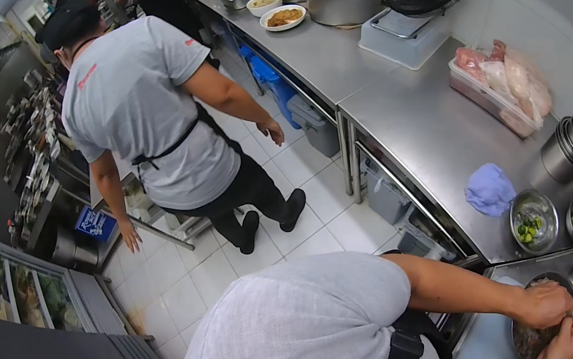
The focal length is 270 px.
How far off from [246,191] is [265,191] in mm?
124

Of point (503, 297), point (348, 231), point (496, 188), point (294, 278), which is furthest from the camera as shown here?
point (348, 231)

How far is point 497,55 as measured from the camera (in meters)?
0.593

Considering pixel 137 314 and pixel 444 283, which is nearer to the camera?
pixel 444 283

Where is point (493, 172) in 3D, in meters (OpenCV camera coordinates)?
(0.546, -0.031, 0.557)

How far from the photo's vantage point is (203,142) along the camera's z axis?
687 millimetres

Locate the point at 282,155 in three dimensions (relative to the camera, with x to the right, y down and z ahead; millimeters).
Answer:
(-31, -162, 1853)

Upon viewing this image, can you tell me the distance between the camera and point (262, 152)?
192.2 cm

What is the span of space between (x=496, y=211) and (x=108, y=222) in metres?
2.338

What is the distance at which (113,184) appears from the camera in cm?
80.3

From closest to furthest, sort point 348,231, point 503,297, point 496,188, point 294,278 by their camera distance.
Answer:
point 294,278 < point 503,297 < point 496,188 < point 348,231

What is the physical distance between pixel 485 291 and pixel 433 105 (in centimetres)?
68.0

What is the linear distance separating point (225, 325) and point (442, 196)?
0.637 metres

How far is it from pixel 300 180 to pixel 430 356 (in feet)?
5.110

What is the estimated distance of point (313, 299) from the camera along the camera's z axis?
0.166 meters

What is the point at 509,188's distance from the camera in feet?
1.751

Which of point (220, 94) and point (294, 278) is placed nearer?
point (294, 278)

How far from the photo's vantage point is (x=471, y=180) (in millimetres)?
572

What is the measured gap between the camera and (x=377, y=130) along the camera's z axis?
778 millimetres

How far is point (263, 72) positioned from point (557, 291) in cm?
157.7

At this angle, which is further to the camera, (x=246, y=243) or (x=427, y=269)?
(x=246, y=243)

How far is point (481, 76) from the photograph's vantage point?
1.988 feet

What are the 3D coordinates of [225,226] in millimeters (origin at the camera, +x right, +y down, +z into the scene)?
(-328, 243, 1396)
